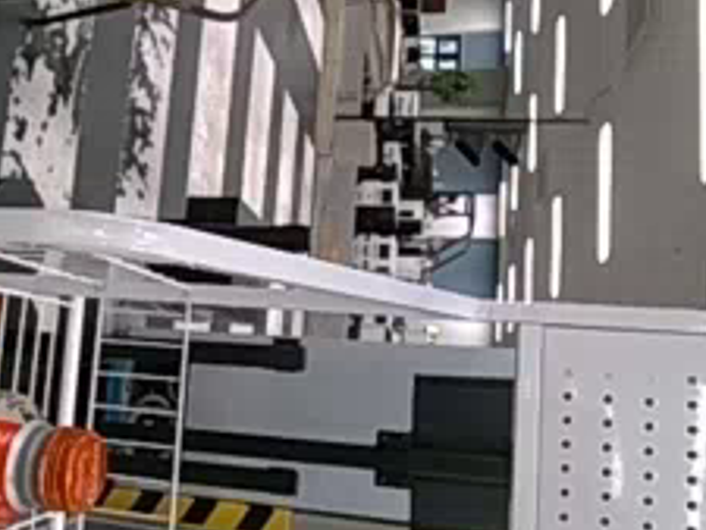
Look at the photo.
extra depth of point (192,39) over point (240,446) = 1.97 m
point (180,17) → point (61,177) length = 1.37 m
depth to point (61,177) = 2.15 m
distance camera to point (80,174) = 2.27 m
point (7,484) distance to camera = 0.27 m
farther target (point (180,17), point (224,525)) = point (180,17)
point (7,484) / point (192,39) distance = 3.40 m
